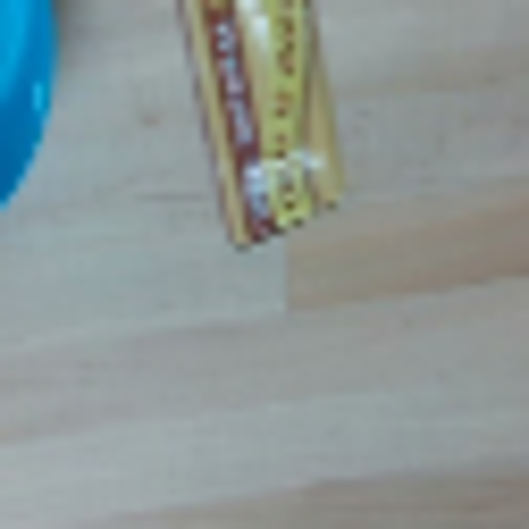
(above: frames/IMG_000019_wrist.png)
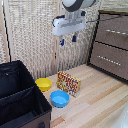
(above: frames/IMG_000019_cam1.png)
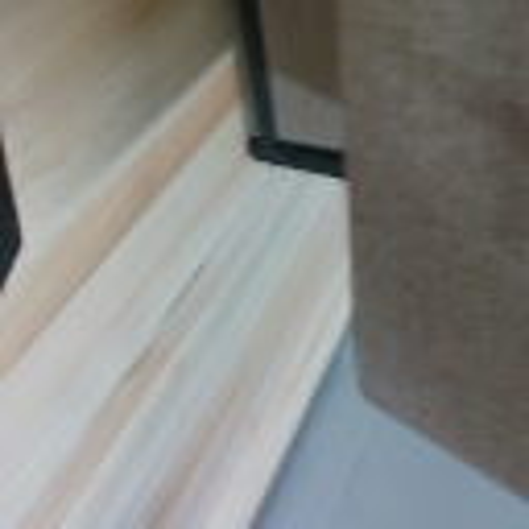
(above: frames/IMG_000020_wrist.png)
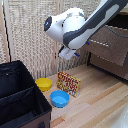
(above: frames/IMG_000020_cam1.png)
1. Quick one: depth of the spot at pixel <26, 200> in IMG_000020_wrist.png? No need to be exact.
Somewhere near 13 inches.
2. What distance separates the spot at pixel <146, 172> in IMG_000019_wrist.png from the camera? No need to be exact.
16 inches, roughly.
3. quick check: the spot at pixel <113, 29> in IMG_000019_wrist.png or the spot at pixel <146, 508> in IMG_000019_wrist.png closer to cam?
The spot at pixel <113, 29> in IMG_000019_wrist.png, by the look of it.
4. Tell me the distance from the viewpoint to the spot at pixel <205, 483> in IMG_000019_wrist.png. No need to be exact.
It's about 18 inches away.
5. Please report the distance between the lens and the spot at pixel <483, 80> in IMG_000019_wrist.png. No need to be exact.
It's about 16 inches away.
